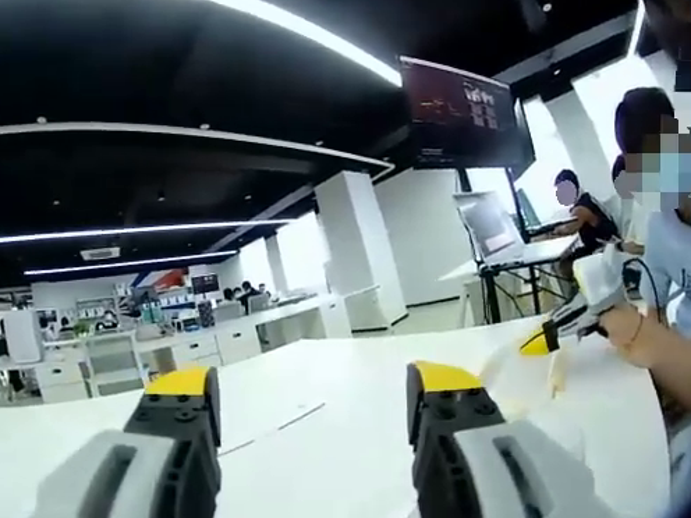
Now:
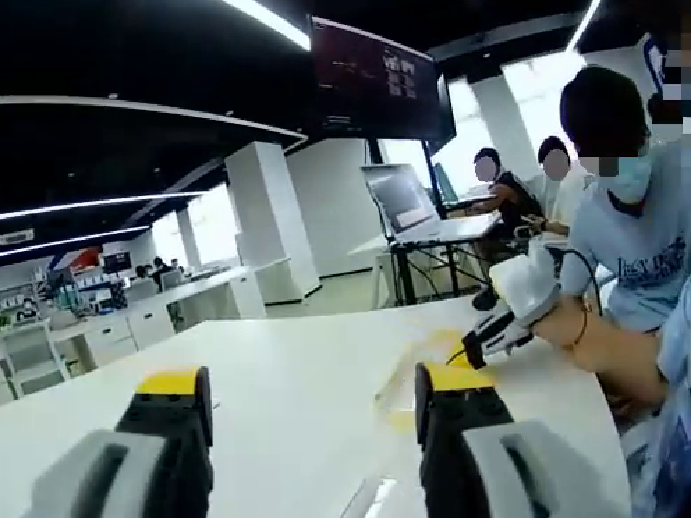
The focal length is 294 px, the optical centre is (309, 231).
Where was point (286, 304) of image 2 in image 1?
[373, 331]
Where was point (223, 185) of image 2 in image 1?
[312, 214]
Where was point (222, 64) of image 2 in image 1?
[308, 96]
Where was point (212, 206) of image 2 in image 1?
[301, 234]
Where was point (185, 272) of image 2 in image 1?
[272, 297]
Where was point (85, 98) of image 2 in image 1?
[175, 127]
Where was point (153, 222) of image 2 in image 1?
[241, 247]
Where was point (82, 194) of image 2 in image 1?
[170, 217]
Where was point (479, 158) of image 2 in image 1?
[559, 181]
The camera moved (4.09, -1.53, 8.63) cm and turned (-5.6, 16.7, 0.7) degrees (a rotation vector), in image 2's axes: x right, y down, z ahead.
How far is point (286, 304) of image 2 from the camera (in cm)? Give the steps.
Match in image 1: (373, 331)
Lens distortion: small
Without the rotation = (373, 331) rotated by (5.6, -16.7, -0.7) degrees = (287, 298)
Parallax in y = 298 - 304 = -6 px, too small to triangulate
Depth by eye ~ 419.4 cm
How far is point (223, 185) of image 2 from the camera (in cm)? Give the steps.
Match in image 1: (312, 214)
Lens distortion: small
Without the rotation = (312, 214) rotated by (5.6, -16.7, -0.7) degrees = (223, 184)
Parallax in y = 184 - 185 = -1 px, too small to triangulate
Depth by eye ~ 547.2 cm
